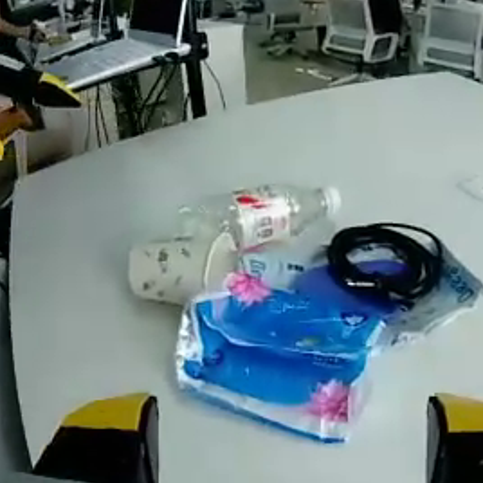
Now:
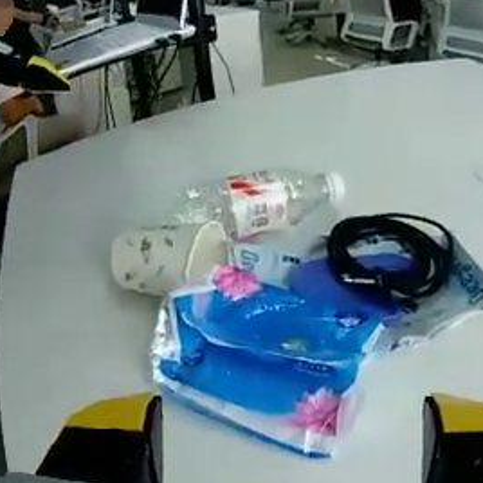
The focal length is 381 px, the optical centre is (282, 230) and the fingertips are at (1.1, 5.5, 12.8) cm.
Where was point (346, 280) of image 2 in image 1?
[349, 284]
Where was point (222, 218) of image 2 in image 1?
[230, 230]
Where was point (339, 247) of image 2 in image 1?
[339, 255]
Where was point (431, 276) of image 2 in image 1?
[423, 279]
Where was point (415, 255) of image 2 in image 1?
[407, 260]
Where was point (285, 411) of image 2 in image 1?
[302, 402]
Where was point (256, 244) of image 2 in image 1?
[263, 253]
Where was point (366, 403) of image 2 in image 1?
[373, 392]
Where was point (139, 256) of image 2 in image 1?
[157, 266]
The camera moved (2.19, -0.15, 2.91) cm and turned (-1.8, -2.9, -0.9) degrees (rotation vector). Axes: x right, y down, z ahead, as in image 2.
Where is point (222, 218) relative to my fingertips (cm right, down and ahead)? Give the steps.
Match in image 1: (230, 230)
Lens distortion: small
With the camera's turn undone = (230, 230) rotated by (1.8, 2.9, 0.9) degrees = (250, 217)
Disparity in x = 250 - 222 = 28 px
Pixels from centre = 250 - 282 = -32 px
Depth = (focal length × move right - pixels from centre × move ahead) / disparity = (381 × 2.19 - (-32) × 2.91) / 28 = (834.39 - (-93.12)) / 28 = 927.51 / 28 = 33.1 cm
Right of the camera = (x - centre x) × depth / focal length = (222 - 282) × 33.1 / 381 = -5.2 cm
Down from the camera = (y - centre y) × depth / focal length = (218 - 230) × 33.1 / 381 = -1.0 cm
From the fingertips = (right, down, depth) - fingertips = (-5.2, -1.0, 33.1) - (1.1, 5.5, 12.8) = (-6.3, -6.5, 20.3) cm
Would the fingertips close on that exact spot? no
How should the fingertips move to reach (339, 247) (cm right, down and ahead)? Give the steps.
Match in image 1: (339, 255)
Lens distortion: small
With the camera's turn undone = (339, 255) rotated by (1.8, 2.9, 0.9) degrees = (358, 244)
Disparity in x = 358 - 339 = 19 px
Pixels from centre = 358 - 282 = 76 px
Depth = (focal length × move right - pixels from centre × move ahead) / disparity = (381 × 2.19 - 76 × 2.91) / 19 = (834.39 - 221.16) / 19 = 613.23 / 19 = 32.3 cm
Right of the camera = (x - centre x) × depth / focal length = (339 - 282) × 32.3 / 381 = 4.8 cm
Down from the camera = (y - centre y) × depth / focal length = (247 - 230) × 32.3 / 381 = 1.4 cm
From the fingertips = (right, down, depth) - fingertips = (4.8, 1.4, 32.3) - (1.1, 5.5, 12.8) = (3.7, -4.1, 19.5) cm
Would the fingertips close on that exact spot? no
